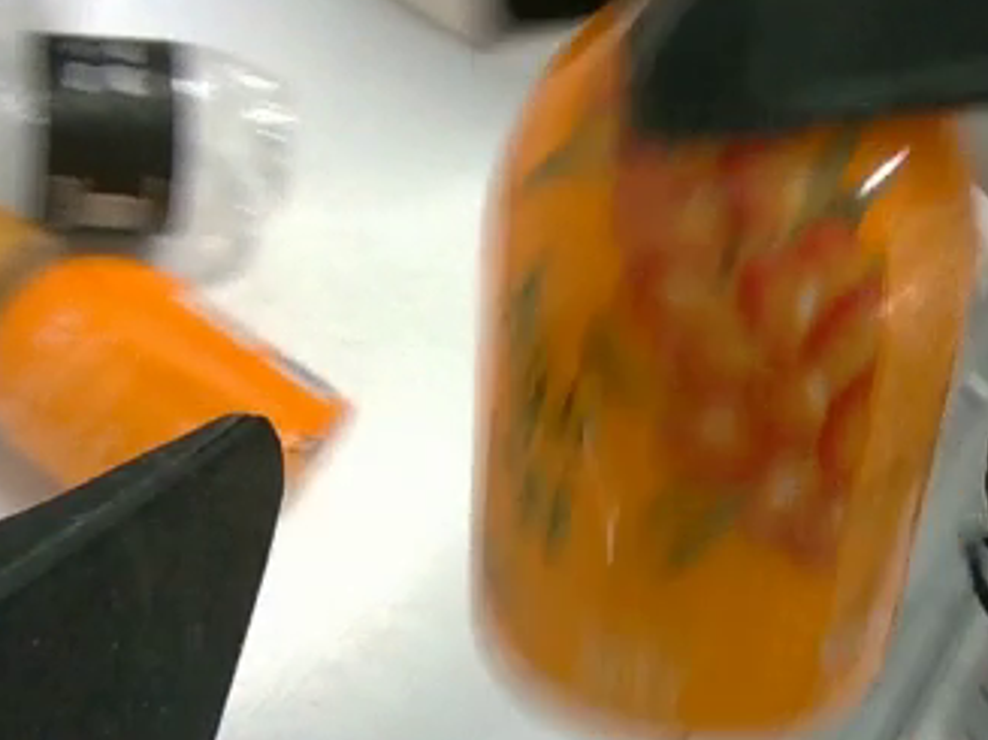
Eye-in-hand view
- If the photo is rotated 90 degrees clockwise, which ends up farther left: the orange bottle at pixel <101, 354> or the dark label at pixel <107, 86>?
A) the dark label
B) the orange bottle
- B) the orange bottle
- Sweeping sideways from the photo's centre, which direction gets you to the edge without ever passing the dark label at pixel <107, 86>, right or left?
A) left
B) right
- B) right
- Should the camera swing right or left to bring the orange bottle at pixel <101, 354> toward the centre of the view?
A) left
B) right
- A) left
